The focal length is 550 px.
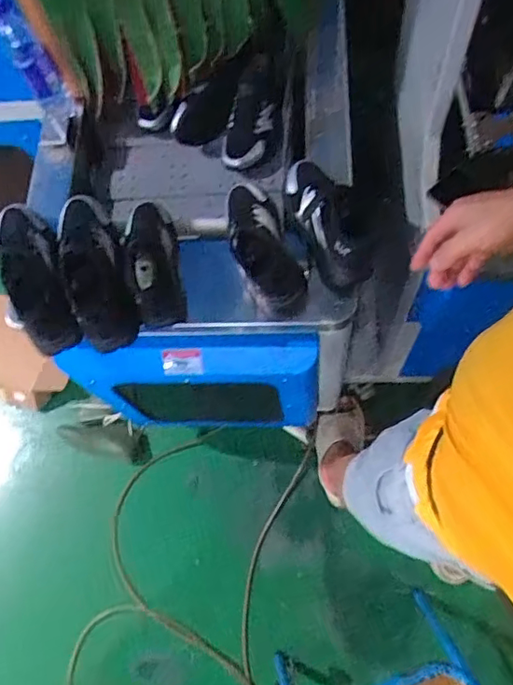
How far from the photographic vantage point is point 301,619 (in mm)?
1407

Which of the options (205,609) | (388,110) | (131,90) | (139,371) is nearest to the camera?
(139,371)

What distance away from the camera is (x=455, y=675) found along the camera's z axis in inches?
35.39

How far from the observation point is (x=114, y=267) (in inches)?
33.71

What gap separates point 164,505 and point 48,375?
0.528 meters

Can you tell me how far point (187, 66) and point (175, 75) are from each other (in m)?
0.040

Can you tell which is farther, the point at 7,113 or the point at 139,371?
the point at 7,113

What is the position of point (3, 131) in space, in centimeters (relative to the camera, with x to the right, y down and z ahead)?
(-57.0, -47.6, 123.3)

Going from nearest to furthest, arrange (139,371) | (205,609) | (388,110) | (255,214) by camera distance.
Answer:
(255,214) < (139,371) < (388,110) < (205,609)

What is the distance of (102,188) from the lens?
3.736ft

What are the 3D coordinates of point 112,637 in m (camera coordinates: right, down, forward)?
(-0.363, 0.744, 1.379)

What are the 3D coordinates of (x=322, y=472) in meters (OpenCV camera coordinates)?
(0.176, 0.349, 1.466)

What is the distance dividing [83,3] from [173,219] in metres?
0.377

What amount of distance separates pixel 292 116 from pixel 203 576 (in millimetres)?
1146

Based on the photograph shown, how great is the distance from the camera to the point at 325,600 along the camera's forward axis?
4.647 ft

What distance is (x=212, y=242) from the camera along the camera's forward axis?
0.990 m

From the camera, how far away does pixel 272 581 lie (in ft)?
4.717

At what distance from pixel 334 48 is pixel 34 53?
589 mm

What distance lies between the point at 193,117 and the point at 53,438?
1.117 meters

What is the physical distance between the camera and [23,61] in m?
1.010

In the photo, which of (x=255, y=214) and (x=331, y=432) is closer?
(x=255, y=214)

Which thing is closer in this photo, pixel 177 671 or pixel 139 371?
pixel 139 371

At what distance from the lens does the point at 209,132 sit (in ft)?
3.578
